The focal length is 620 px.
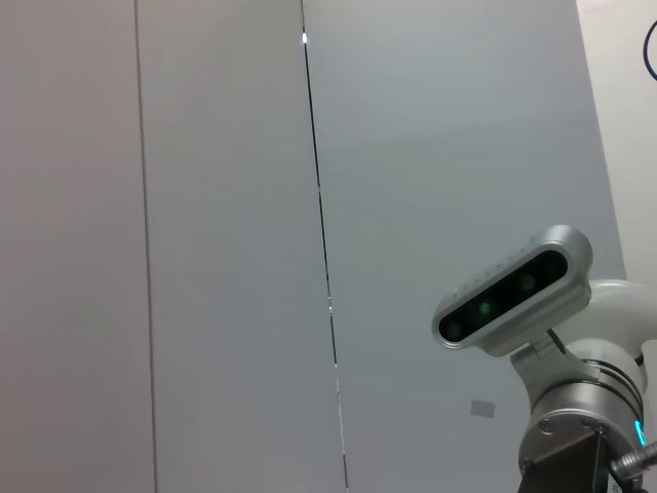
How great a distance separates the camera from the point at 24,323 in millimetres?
439

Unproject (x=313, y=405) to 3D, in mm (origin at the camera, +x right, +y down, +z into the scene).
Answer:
(-11, 211, 848)

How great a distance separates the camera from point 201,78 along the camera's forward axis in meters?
0.705

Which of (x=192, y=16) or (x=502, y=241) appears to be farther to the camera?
(x=502, y=241)

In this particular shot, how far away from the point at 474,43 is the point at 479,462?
58.5 cm

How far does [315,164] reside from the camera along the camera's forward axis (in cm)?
97.6

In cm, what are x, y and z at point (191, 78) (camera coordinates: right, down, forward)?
(-14.2, -18.6, 68.5)

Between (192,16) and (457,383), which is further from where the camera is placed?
(457,383)

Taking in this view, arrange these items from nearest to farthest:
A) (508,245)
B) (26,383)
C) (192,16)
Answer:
(26,383), (192,16), (508,245)

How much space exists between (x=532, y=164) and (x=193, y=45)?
476 millimetres

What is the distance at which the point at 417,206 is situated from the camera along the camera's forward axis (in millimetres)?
917

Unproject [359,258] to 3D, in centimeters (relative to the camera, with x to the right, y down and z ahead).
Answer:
(5.7, 1.3, 93.9)

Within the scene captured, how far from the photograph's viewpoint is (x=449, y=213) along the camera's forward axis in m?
0.900

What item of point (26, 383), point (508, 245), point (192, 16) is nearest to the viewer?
point (26, 383)

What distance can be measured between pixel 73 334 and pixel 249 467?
0.284 meters

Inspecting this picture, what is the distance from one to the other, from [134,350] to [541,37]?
0.687m

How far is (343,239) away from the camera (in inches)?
37.43

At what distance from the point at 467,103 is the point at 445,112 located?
0.034 meters

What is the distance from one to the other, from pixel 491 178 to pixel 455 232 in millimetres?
91

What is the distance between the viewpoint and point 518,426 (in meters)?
0.834

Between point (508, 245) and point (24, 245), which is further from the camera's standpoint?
point (508, 245)

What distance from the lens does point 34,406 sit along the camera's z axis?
0.435 metres

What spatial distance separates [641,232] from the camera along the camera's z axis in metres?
0.951
